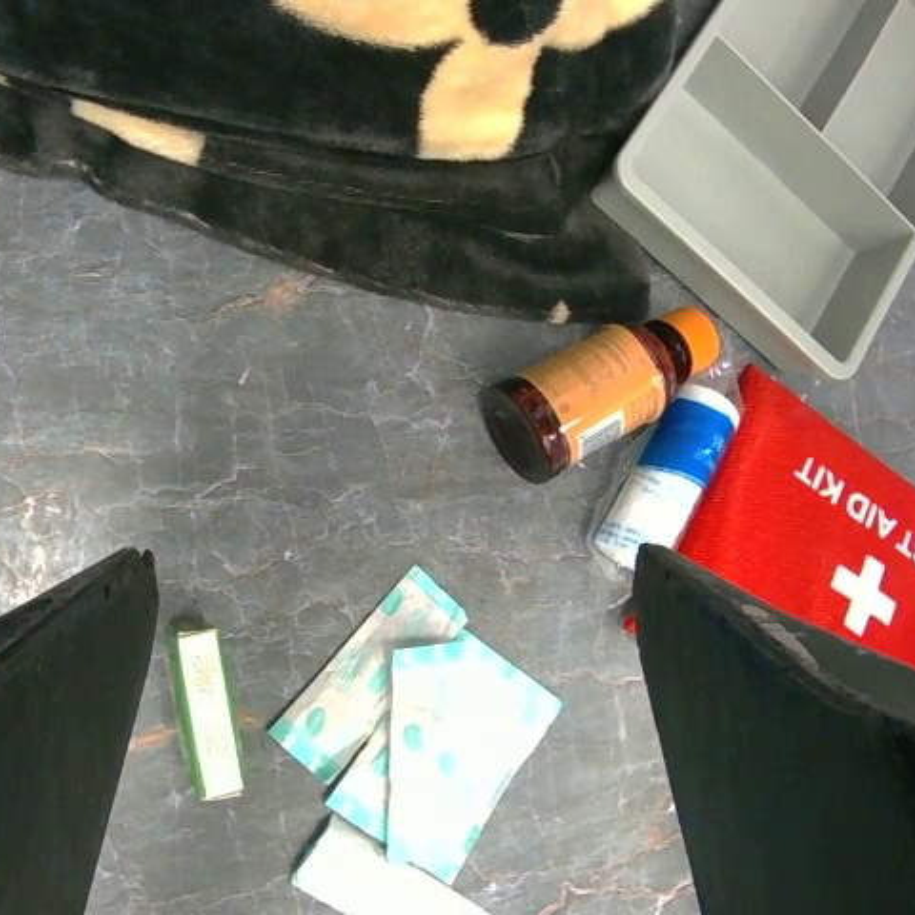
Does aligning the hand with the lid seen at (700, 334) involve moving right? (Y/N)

Y

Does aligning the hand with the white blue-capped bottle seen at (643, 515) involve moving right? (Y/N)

Y

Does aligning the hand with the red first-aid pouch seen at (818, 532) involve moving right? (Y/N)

Y

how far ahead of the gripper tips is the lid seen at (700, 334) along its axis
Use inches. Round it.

7 in

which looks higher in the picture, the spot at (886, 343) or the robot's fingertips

the spot at (886, 343)

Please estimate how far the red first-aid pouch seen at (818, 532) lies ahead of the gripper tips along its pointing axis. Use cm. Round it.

13 cm

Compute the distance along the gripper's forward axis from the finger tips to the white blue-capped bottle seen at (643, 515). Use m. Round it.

0.12 m

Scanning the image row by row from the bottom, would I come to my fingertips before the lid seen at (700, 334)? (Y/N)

Y

